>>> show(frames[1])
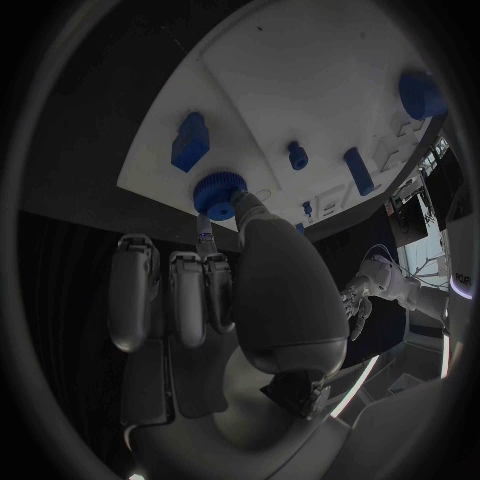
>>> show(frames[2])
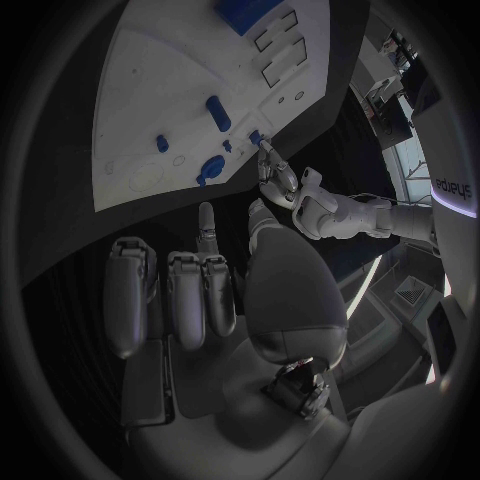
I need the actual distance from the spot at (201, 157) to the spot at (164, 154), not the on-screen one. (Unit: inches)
3.4 inches.
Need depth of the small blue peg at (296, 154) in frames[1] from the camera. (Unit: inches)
3.2 inches.
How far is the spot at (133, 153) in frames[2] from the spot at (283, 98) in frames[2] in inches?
10.1 inches.
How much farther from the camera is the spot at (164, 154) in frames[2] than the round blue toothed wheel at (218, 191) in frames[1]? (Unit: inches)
2.0 inches.
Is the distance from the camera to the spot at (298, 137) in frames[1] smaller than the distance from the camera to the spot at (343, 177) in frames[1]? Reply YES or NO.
YES.
